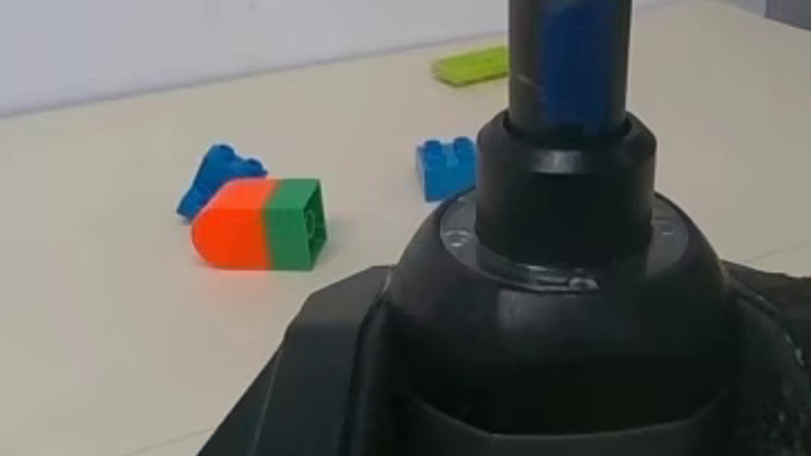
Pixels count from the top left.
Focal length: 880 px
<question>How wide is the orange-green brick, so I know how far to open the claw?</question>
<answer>5.5 cm</answer>
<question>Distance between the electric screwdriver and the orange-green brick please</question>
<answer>31.0 cm</answer>
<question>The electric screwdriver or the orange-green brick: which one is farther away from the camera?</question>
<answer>the orange-green brick</answer>
